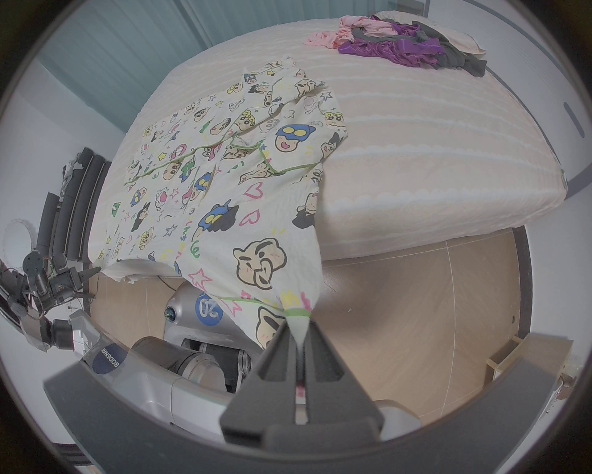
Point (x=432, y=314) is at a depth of 46.7 centimeters.
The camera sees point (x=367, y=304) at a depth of 52.7 centimeters.
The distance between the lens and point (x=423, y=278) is 50.9 centimeters.
